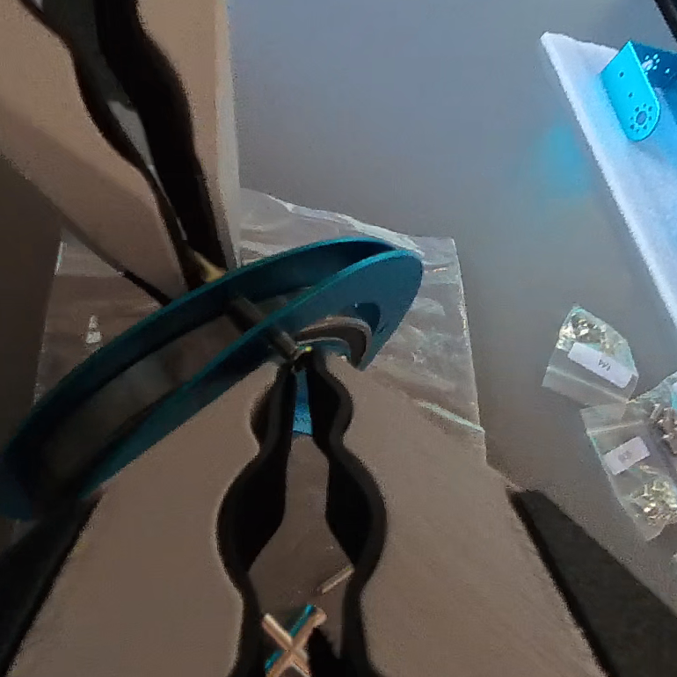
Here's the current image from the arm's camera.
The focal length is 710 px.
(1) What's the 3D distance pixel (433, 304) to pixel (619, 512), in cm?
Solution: 12.2 centimeters.
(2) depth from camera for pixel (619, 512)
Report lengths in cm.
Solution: 30.6 centimeters.
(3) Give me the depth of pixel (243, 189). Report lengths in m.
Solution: 0.316 meters.
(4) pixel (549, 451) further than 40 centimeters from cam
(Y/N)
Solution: N.
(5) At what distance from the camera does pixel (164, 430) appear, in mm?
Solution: 136 millimeters.
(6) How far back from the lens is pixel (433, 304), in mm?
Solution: 326 millimeters.
